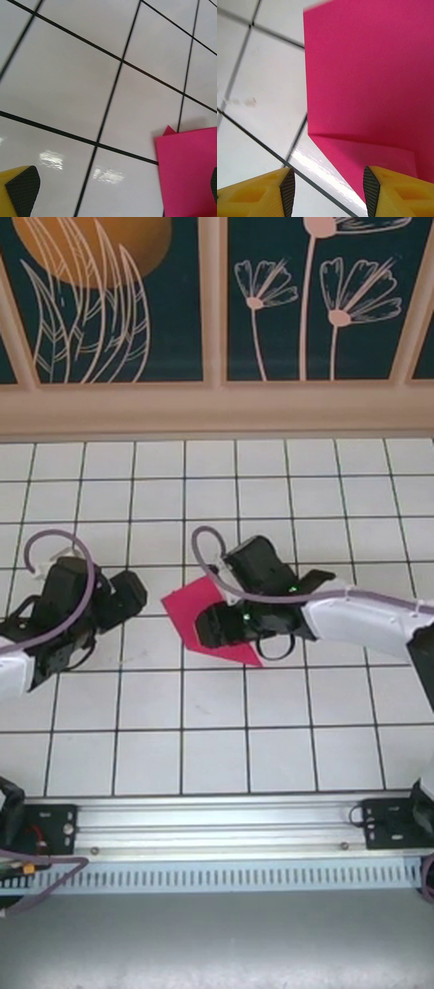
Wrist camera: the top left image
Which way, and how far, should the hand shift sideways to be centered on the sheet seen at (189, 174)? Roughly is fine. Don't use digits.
eighty-one millimetres right
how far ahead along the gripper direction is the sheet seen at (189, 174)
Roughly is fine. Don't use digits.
ninety-four millimetres
